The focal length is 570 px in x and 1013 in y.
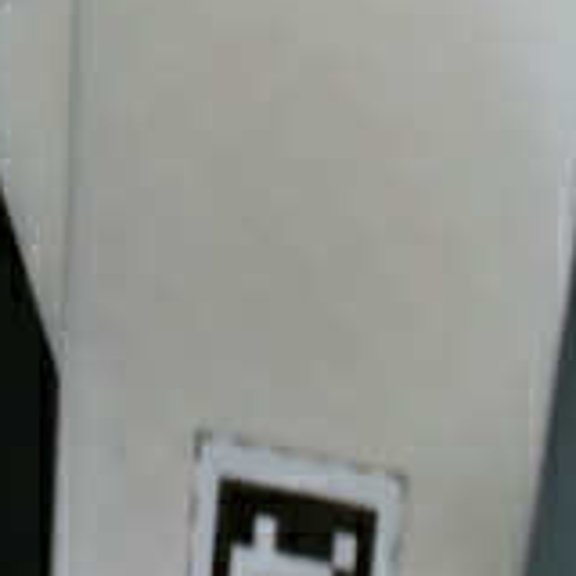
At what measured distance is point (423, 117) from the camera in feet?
0.211

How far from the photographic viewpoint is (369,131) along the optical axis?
6.4 centimetres

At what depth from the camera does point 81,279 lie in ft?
0.210

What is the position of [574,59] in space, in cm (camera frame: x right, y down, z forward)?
(3.2, -1.4, 6.5)

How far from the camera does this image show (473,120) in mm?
65

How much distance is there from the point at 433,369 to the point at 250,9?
3.1 cm

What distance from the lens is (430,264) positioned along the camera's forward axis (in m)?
0.066

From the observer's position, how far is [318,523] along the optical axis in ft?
0.225

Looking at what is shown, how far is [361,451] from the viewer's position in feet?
0.223

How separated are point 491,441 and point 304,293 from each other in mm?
25

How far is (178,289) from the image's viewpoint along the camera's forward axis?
6.5 cm

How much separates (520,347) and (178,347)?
0.040 metres

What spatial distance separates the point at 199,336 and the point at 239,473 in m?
0.010

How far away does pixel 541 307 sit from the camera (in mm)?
67

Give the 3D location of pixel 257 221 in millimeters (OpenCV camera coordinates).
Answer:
(-3, -4, 65)

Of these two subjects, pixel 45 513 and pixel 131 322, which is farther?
pixel 45 513

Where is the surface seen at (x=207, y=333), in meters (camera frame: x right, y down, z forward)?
(-0.009, 0.003, 0.066)

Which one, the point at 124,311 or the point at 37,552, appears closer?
the point at 124,311

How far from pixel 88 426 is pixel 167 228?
0.016 metres
